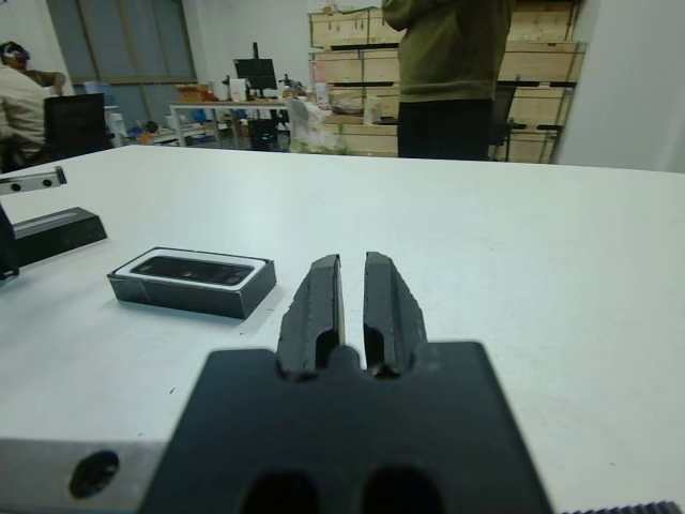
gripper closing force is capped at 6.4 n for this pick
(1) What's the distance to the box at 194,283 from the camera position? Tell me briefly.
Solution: Depth: 0.22 m.
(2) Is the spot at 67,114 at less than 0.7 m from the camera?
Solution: No
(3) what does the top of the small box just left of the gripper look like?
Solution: it has a white panel with a dark, rounded rectangular shape in the middle.
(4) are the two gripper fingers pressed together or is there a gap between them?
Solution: they're slightly open, with a narrow gap between them.
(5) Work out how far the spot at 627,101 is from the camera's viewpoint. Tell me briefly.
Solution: Close to 1.94 m.
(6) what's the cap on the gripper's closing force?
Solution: 6.4 n
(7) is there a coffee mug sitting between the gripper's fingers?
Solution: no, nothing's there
